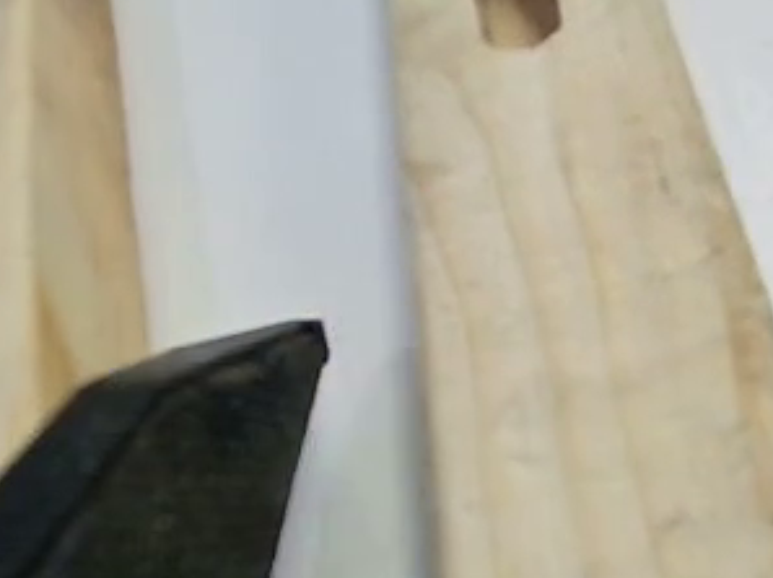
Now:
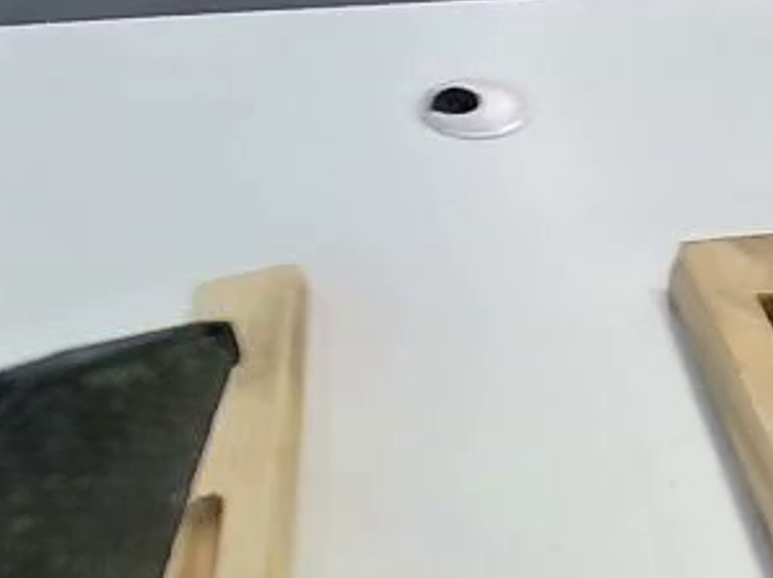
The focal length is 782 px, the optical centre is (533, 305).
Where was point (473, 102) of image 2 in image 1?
out of view
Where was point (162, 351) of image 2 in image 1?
on the gripper
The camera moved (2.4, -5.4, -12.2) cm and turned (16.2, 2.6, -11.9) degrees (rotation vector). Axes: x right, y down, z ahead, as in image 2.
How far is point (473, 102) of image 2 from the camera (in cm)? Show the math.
Same point in image 1: out of view, so can't triangulate
Depth ≈ 43.7 cm
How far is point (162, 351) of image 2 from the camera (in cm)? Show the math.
Same point in image 1: it moves with the camera, so can't triangulate
Depth ≈ 8.3 cm
